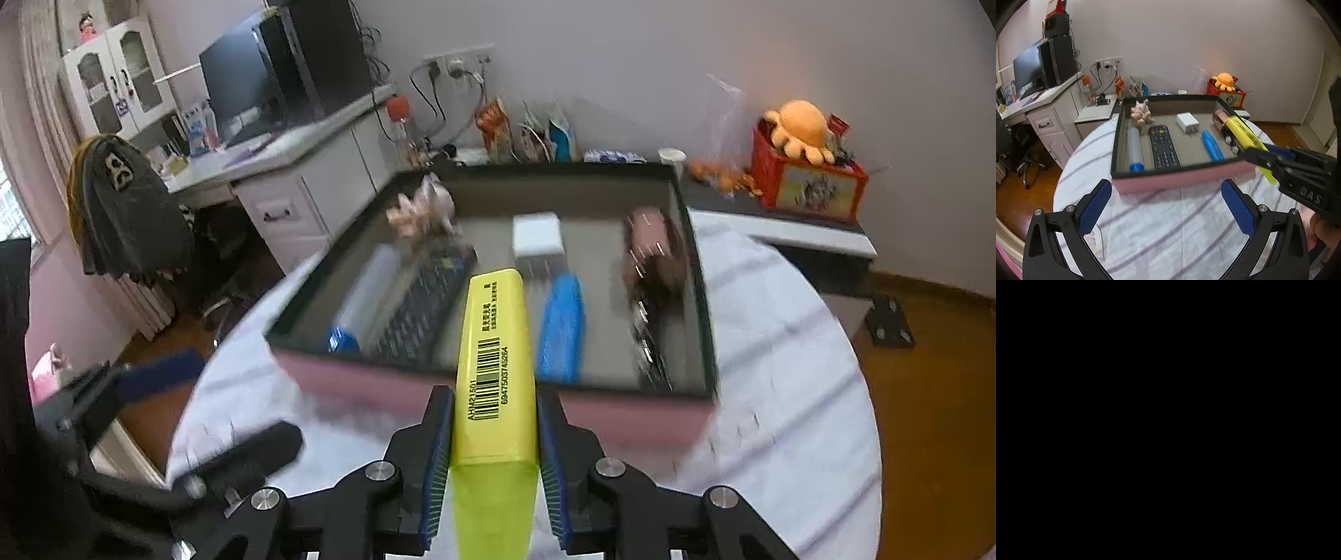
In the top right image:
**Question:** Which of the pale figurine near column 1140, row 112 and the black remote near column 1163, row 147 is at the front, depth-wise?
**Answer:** the black remote

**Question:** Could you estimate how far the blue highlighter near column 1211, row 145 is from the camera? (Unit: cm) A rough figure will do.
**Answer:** roughly 27 cm

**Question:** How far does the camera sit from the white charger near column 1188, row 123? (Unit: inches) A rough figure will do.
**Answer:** roughly 12 in

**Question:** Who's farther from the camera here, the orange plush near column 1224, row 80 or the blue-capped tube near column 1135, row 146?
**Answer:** the orange plush

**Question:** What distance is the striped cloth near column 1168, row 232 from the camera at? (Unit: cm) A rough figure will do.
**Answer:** roughly 16 cm

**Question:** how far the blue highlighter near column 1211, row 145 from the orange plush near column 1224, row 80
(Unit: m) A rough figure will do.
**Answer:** roughly 0.93 m

